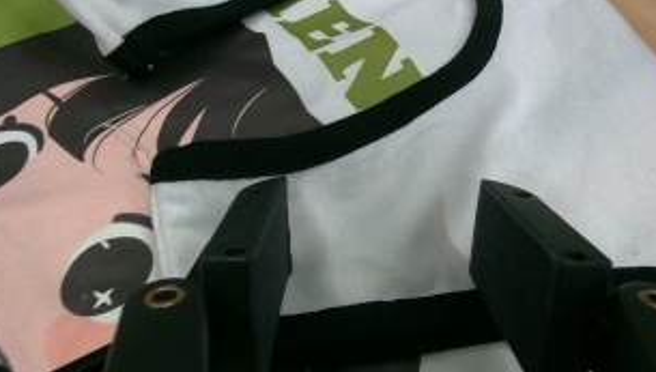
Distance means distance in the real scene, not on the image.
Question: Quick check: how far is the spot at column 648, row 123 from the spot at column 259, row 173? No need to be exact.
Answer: 12 centimetres.

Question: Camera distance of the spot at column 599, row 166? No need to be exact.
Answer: 13 centimetres.

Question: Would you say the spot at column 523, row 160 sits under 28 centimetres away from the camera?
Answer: Yes.

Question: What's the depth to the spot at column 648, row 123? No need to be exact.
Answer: 14 centimetres.

